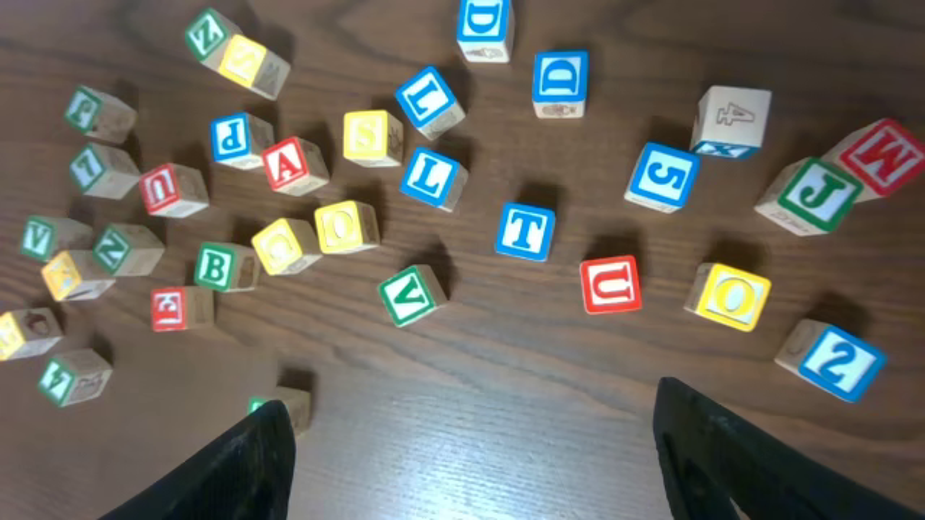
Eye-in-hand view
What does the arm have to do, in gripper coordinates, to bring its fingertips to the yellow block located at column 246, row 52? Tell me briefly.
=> The gripper should go 14.8cm left, 6.7cm up and 28.0cm forward.
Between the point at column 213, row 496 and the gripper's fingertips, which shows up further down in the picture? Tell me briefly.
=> The point at column 213, row 496 is further down in the picture.
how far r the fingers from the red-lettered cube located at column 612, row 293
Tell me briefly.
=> Estimated at 19.0cm.
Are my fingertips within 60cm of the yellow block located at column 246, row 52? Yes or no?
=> Yes.
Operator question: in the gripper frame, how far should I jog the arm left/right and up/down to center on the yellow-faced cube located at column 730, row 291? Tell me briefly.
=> Shift 14.4cm right and 4.8cm down.
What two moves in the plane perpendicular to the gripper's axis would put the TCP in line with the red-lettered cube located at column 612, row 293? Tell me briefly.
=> The gripper should go 8.5cm right and 5.7cm down.
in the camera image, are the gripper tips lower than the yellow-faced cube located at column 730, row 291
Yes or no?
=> Yes.
